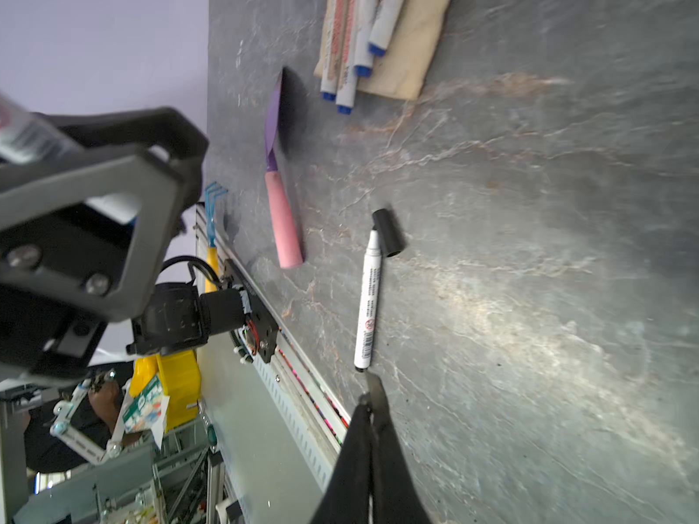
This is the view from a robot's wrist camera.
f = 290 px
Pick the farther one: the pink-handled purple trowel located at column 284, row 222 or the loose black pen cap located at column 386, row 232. the pink-handled purple trowel
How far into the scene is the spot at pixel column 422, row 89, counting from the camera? 193 mm
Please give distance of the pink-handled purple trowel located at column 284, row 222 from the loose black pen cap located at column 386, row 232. 147 mm
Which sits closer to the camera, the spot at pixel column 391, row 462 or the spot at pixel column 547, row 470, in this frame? the spot at pixel column 391, row 462
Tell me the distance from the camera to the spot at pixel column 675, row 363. 114 mm
